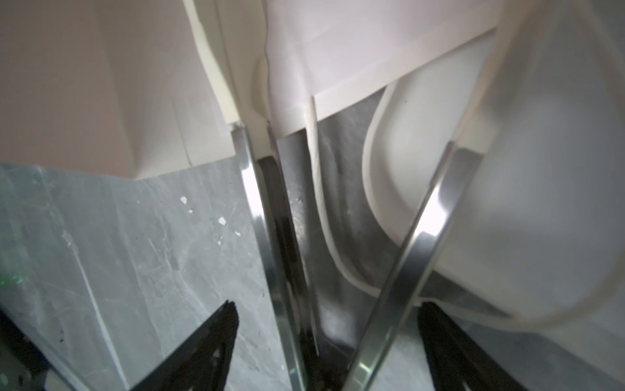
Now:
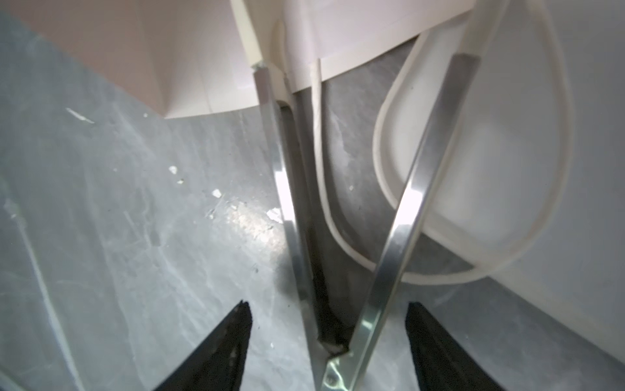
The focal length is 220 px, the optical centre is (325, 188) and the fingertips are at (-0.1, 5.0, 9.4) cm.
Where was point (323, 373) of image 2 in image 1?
out of view
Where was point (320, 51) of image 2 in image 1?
[313, 88]
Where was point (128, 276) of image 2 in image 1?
[156, 296]
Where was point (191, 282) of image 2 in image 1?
[207, 303]
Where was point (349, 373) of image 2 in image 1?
out of view
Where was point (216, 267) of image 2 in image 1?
[227, 290]
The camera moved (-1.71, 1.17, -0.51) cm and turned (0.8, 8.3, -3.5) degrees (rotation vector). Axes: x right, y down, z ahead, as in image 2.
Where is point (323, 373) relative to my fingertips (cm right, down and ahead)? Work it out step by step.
Same point in image 1: out of view, so can't triangulate
Depth ≈ 9.7 cm
Right of the camera ≈ -0.1 cm
Down from the camera ≈ 7.7 cm
From the fingertips = (right, down, depth) - fingertips = (-0.1, 7.7, 9.7) - (-0.1, 5.0, 9.4) = (0.0, 2.7, 0.3) cm
Would closing now pinch that exact spot? no
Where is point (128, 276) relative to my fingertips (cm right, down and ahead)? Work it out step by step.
Same point in image 1: (156, 296)
Lens distortion: small
Without the rotation = (156, 296) rotated by (-0.8, -8.3, 3.5) degrees = (89, 302)
Shift in x = 89 - 128 = -39 px
Pixels from centre = 89 - 325 = -236 px
Depth = (focal length × move right - pixels from centre × move ahead) / shift = (220 × (-1.71) - (-236) × (-0.51)) / (-39) = (-376.2 - 120.36) / (-39) = -496.56 / (-39) = 12.7 cm
Right of the camera ≈ -11.5 cm
Down from the camera ≈ 4.7 cm
From the fingertips = (right, down, depth) - fingertips = (-11.5, 4.7, 12.7) - (-0.1, 5.0, 9.4) = (-11.4, -0.3, 3.3) cm
Would closing now pinch that exact spot? no
